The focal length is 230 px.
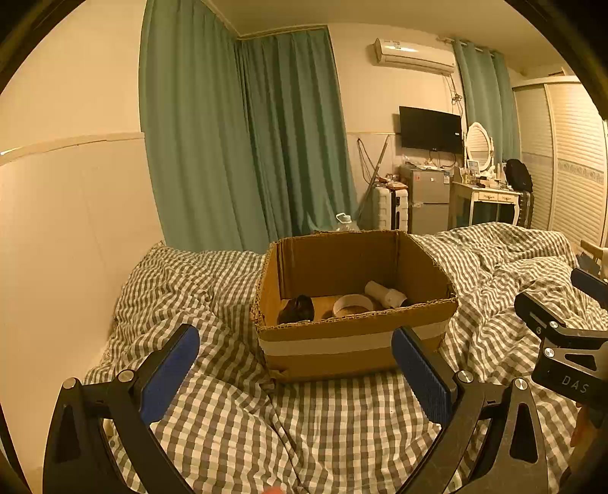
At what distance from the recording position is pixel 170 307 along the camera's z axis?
420 millimetres

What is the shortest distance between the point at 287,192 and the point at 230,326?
6.910 feet

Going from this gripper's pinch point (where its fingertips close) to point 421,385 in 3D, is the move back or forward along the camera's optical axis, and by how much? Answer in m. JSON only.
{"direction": "back", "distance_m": 0.056}

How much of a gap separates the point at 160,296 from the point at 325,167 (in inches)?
81.58

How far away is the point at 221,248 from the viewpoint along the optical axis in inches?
58.53

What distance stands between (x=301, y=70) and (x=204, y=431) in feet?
8.726

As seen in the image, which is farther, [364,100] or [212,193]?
[364,100]

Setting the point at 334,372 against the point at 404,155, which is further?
the point at 404,155

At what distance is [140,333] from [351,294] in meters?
0.447

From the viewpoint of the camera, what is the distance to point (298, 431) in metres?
0.261

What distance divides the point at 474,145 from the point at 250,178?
2433 mm

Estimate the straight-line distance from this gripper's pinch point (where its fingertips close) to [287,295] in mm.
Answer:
390

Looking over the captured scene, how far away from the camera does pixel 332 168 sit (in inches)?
84.75

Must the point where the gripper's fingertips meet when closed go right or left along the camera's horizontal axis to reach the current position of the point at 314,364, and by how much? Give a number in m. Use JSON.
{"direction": "right", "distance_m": 0.026}

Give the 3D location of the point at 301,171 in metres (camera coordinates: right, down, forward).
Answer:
(0.059, -0.883, 2.229)

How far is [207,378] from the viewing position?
0.283m

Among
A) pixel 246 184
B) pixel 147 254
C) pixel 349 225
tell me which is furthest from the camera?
pixel 246 184

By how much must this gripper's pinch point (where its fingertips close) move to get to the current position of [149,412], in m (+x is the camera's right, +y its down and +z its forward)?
(-0.050, 0.018, -0.074)

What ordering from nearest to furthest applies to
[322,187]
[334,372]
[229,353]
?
[334,372], [229,353], [322,187]

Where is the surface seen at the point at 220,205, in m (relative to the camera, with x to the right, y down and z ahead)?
(-0.497, -0.367, 1.474)

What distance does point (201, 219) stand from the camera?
1.267m

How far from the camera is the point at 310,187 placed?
222.5 centimetres

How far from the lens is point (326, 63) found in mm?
1733

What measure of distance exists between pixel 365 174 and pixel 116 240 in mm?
2199

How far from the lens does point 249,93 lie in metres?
1.915

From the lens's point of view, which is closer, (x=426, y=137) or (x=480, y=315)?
(x=480, y=315)

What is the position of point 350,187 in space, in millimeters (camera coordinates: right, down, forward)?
(547, -727, 2210)
